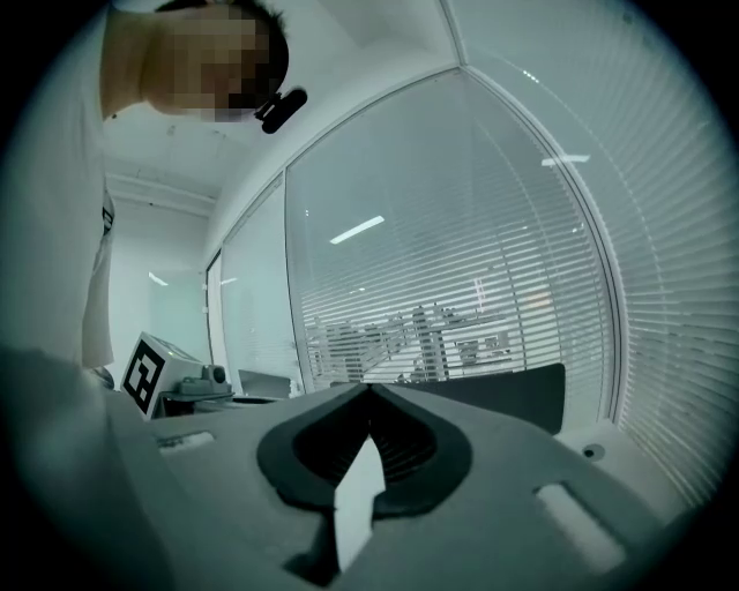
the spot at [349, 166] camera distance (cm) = 72.0
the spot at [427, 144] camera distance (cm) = 54.2
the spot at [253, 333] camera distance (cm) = 105.1
